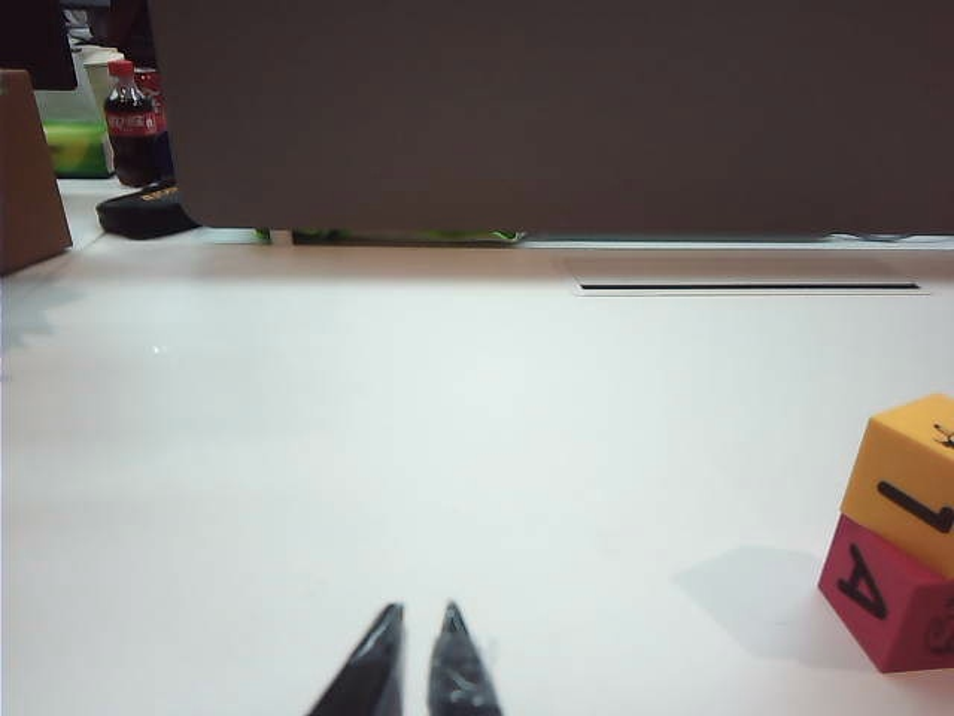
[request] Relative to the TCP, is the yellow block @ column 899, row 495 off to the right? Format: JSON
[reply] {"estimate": true}
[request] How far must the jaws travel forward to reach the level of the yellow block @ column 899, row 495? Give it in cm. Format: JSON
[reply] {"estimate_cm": 15.4}
